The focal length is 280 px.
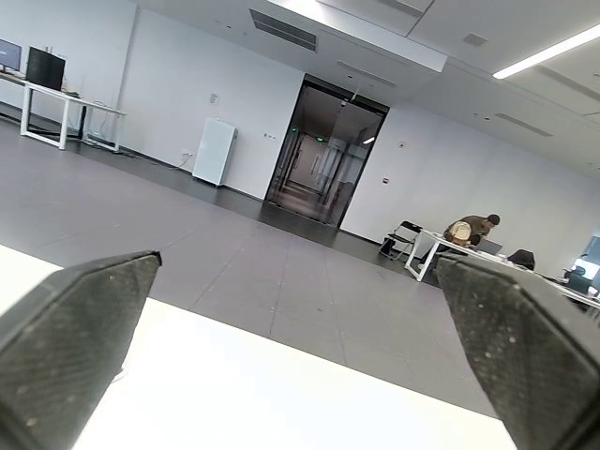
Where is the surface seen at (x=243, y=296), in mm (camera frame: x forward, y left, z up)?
(2043, 397, -394)

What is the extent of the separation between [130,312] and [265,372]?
0.323m

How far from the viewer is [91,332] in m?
0.063

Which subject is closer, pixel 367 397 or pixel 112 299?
pixel 112 299

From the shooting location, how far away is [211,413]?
28.7 centimetres

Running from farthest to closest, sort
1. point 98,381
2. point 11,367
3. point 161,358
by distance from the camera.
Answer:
point 161,358, point 98,381, point 11,367

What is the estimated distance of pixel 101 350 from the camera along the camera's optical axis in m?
0.066

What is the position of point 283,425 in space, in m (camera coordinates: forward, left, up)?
(0.306, 0.016, -0.196)

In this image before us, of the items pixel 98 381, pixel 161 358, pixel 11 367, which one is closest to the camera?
pixel 11 367

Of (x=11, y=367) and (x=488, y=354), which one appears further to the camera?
(x=488, y=354)

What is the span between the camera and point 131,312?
0.080 metres

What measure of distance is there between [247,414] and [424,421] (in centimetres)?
24.8

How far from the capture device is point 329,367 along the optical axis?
0.420m

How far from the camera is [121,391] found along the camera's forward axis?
274 mm

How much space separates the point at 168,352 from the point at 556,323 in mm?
367

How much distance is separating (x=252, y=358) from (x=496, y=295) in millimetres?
361

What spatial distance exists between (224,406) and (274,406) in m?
0.057

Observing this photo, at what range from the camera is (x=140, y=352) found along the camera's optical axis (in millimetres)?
324

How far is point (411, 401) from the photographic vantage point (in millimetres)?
415

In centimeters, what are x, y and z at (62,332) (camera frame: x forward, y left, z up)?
(5.4, 4.5, -1.7)

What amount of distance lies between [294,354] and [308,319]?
170.0cm

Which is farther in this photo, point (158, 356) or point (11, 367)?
point (158, 356)

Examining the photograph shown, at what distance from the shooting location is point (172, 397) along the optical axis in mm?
287
